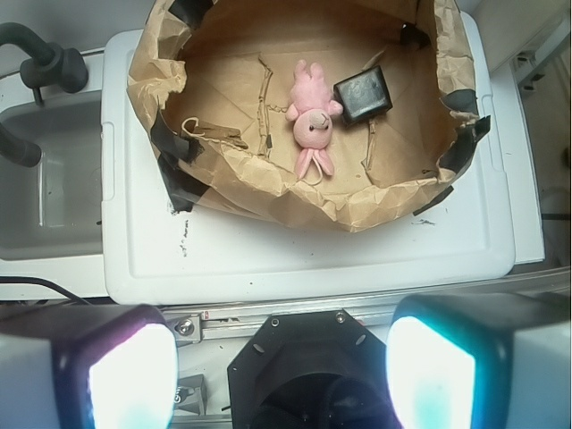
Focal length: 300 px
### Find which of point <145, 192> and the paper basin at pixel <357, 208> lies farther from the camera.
point <145, 192>

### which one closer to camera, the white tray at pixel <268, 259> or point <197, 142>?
point <197, 142>

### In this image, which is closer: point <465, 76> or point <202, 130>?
point <465, 76>

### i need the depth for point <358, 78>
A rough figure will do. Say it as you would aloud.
twenty-eight centimetres

